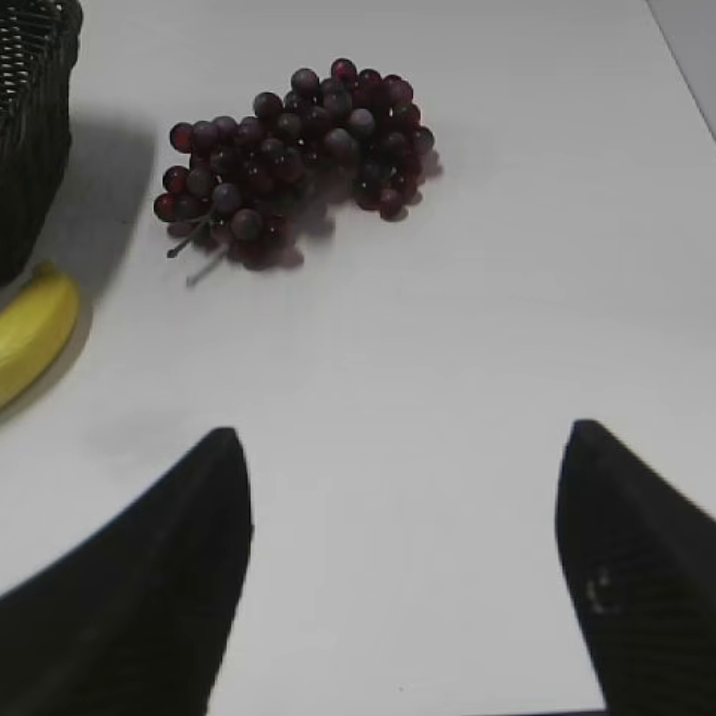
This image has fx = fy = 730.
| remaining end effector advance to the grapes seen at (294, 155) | 0.292 metres. |
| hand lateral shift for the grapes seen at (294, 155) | Left: 0.055 metres. |
